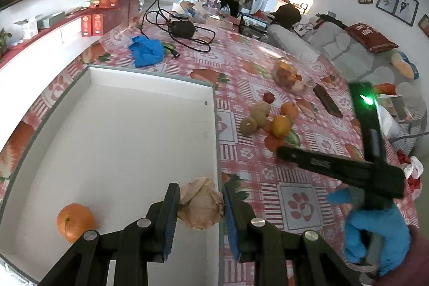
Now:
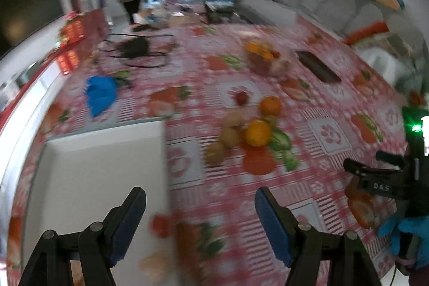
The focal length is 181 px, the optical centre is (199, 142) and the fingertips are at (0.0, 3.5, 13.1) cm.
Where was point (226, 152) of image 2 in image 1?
[255, 129]
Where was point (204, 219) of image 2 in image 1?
[235, 171]
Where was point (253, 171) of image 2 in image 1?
[273, 150]
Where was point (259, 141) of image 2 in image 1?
[281, 130]
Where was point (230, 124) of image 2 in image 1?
[260, 111]
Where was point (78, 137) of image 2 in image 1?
[126, 74]
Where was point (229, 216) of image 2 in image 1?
[253, 175]
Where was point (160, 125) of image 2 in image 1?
[211, 90]
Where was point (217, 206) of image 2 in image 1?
[245, 164]
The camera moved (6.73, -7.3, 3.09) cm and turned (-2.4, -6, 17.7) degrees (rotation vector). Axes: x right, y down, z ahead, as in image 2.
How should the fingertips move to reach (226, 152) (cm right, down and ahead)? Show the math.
Match in image 1: (255, 129)
Lens distortion: small
With the camera's turn undone = (255, 129) rotated by (2.4, 6, -17.7) degrees = (268, 101)
Disparity in y = 101 − 152 = -51 px
Pixels from centre = 101 − 142 = -41 px
Depth = (focal length × move down − pixels from centre × move ahead) ÷ disparity = (181 × (-7.3) − (-41) × 3.09) ÷ (-51) = (-1321.3 − (-126.69)) ÷ (-51) = -1194.61 ÷ (-51) = 23.4 cm
Right of the camera = (x − centre x) × depth ÷ focal length = (226 − 199) × 23.4 ÷ 181 = 3.5 cm
Down from the camera = (y − centre y) × depth ÷ focal length = (152 − 142) × 23.4 ÷ 181 = 1.3 cm
From the fingertips = (right, down, depth) − fingertips = (3.5, 1.3, 23.4) − (0.0, 3.5, 13.1) = (3.5, -2.2, 10.3) cm
Is that point where the fingertips would close? no
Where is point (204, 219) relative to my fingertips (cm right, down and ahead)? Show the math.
Match in image 1: (235, 171)
Lens distortion: small
With the camera's turn undone = (235, 171) rotated by (2.4, 6, -17.7) degrees = (261, 149)
Disparity in y = 149 − 219 = -70 px
Pixels from centre = 149 − 142 = 7 px
Depth = (focal length × move down − pixels from centre × move ahead) ÷ disparity = (181 × (-7.3) − 7 × 3.09) ÷ (-70) = (-1321.3 − 21.63) ÷ (-70) = -1342.93 ÷ (-70) = 19.2 cm
Right of the camera ≈ 0.6 cm
Down from the camera ≈ 8.6 cm
From the fingertips = (right, down, depth) − fingertips = (0.6, 8.6, 19.2) − (0.0, 3.5, 13.1) = (0.6, 5.1, 6.1) cm
Is that point where the fingertips would close? no
